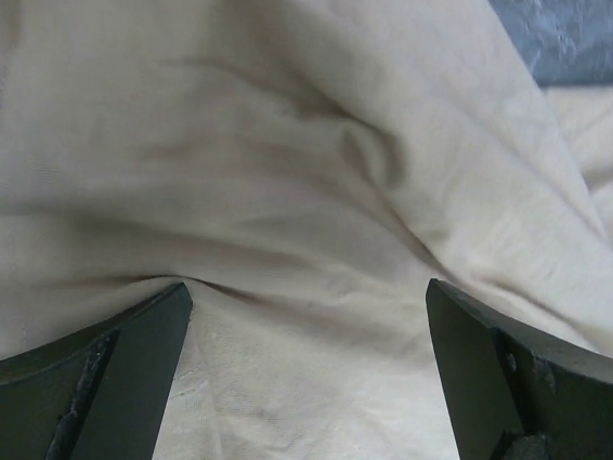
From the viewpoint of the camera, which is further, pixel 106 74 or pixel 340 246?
pixel 340 246

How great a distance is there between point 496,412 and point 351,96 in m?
0.11

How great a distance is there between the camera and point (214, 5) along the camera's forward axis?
5.40 inches

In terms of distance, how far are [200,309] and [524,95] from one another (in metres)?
0.16

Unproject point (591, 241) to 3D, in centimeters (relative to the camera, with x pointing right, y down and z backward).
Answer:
(13.7, 0.6, -20.1)

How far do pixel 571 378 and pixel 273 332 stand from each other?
116 mm

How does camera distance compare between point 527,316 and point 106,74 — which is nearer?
point 106,74

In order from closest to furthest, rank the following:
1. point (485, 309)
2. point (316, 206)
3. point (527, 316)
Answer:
point (485, 309)
point (316, 206)
point (527, 316)

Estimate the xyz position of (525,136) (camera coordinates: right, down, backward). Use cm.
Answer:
(9.6, -4.1, -18.6)

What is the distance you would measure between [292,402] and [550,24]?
0.20m

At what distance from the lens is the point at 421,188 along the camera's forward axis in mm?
179

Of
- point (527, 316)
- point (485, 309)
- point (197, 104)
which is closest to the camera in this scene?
point (485, 309)

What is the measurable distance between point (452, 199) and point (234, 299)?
0.334 feet

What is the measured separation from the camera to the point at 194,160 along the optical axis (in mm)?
144

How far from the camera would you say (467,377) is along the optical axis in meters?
0.11

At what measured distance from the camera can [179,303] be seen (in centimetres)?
14.1

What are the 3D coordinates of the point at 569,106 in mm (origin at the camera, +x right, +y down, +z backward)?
(125, -59, -200)

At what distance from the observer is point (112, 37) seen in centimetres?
12.9

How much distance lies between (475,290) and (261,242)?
0.11m

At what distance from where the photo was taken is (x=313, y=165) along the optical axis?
0.524 ft

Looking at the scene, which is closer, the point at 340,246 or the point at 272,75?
the point at 272,75

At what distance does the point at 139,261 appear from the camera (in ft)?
0.47

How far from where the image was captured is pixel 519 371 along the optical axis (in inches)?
3.29
